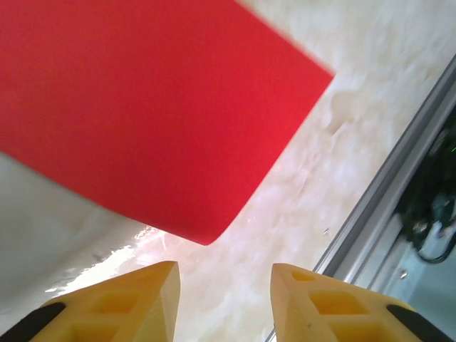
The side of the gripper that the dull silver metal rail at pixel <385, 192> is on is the right.
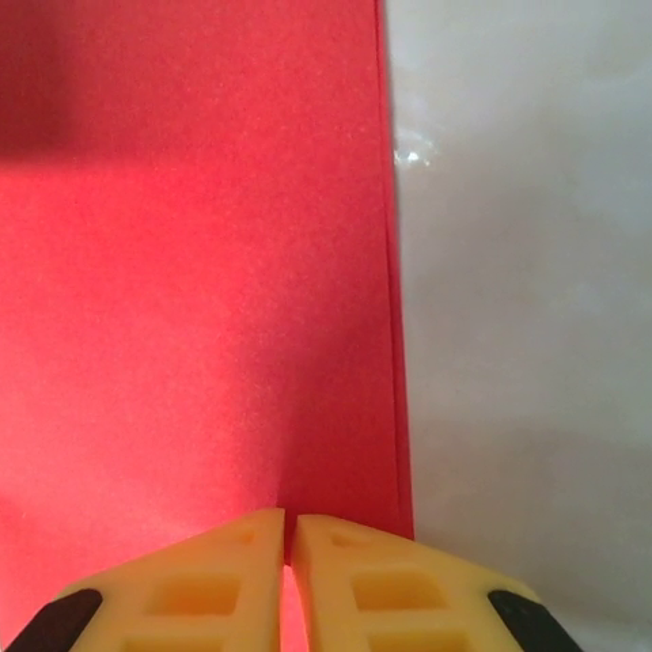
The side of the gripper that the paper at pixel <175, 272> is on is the left.
